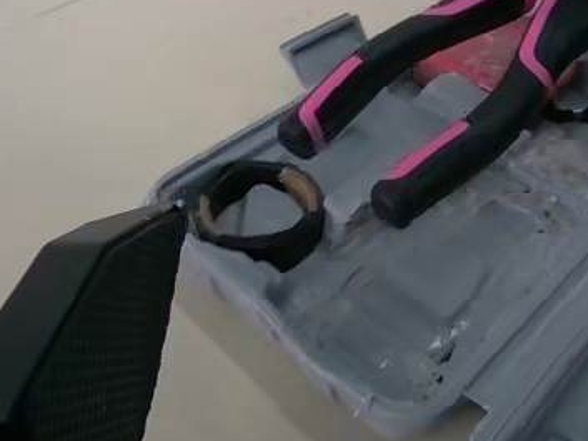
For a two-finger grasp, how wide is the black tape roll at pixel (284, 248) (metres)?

~0.044 metres.

